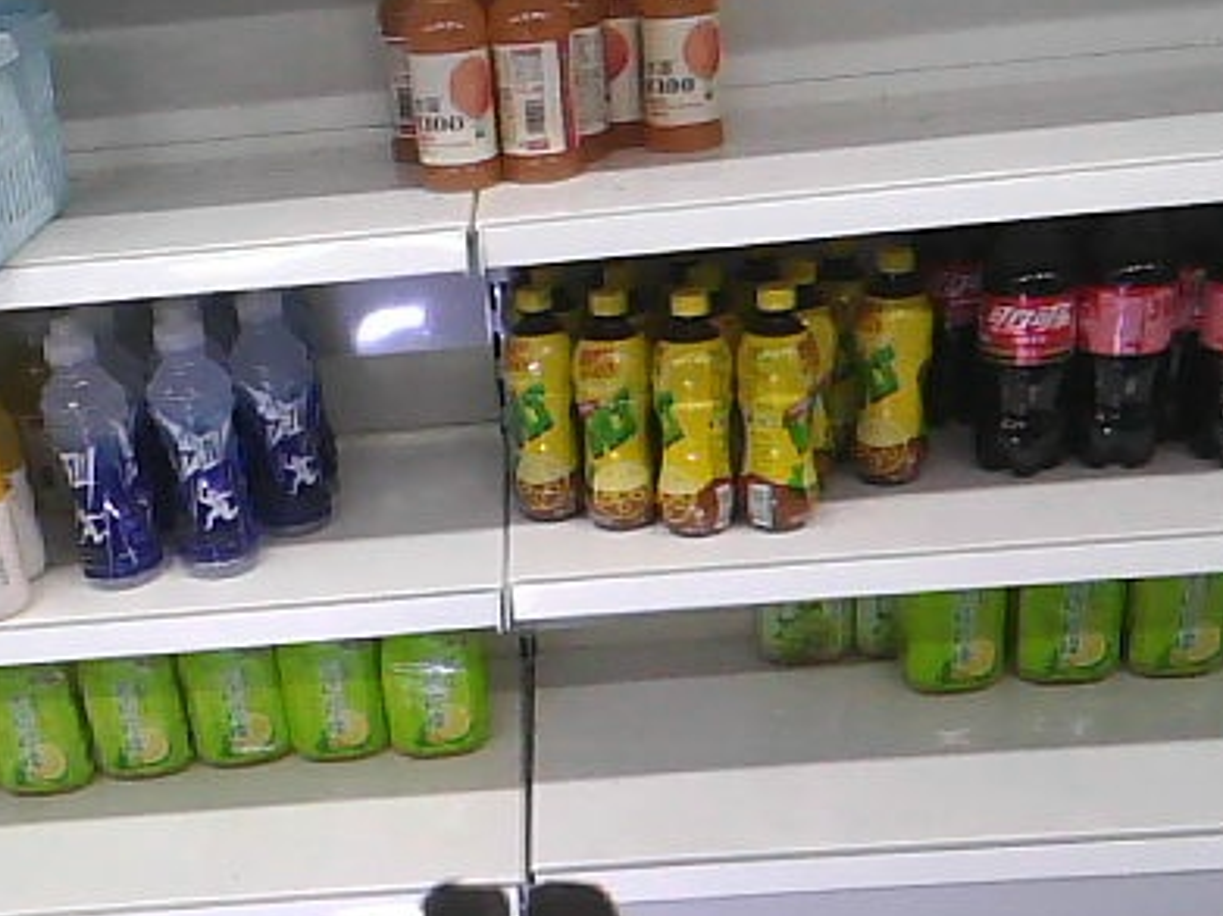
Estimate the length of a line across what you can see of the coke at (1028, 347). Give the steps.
Physical size ≈ 7.6 cm
Edges: (976, 345), (1070, 350)
Size in pixels = √((1070 - 976)² + (350 - 345)²) = 94 px
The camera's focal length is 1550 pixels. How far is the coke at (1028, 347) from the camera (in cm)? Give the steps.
Depth = focal length · physical size / size in pixels = 1550 · 7.6 / 94 = 125.3 cm
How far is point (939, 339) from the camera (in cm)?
138.5
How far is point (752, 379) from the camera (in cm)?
125.4
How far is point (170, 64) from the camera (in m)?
1.423
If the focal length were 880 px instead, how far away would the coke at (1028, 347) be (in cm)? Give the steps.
Depth = focal length · physical size / size in pixels = 880 · 7.6 / 94 = 71.1 cm
